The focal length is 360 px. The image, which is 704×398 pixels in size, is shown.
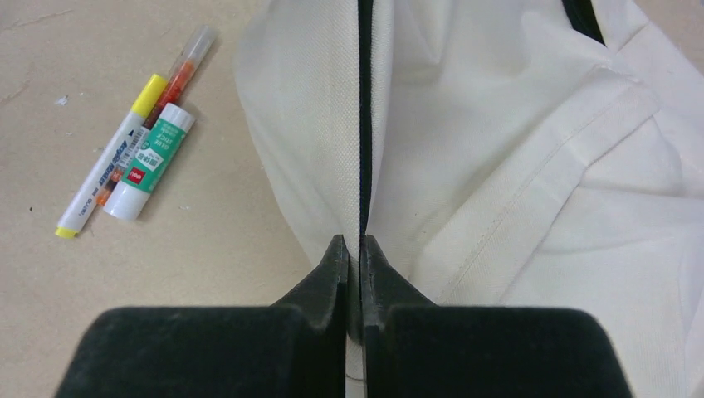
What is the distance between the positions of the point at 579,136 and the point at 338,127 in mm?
162

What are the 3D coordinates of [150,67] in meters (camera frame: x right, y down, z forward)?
(-0.147, -0.097, 0.252)

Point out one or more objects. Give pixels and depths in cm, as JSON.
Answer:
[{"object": "glue stick", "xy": [149, 162], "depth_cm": 23.2}, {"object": "orange pen", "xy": [178, 70], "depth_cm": 24.8}, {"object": "yellow highlighter", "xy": [108, 162], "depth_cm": 23.5}]

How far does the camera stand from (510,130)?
0.254 m

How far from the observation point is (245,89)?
192 millimetres

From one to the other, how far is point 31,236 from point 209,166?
0.120 metres

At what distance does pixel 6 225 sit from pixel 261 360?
0.296 meters

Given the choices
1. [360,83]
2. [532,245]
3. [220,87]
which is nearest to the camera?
[360,83]

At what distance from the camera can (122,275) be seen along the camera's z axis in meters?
0.239

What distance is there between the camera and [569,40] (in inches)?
10.42

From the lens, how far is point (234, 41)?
26.2cm

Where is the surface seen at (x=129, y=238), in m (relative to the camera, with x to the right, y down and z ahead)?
(-0.155, 0.022, 0.242)

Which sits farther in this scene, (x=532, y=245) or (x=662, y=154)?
(x=662, y=154)

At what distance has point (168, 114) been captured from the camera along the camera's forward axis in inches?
9.26

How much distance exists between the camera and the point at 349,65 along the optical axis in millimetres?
124

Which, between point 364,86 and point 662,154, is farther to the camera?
point 662,154

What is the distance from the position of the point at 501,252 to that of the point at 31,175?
11.73 inches

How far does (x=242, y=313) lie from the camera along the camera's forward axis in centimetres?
3.4
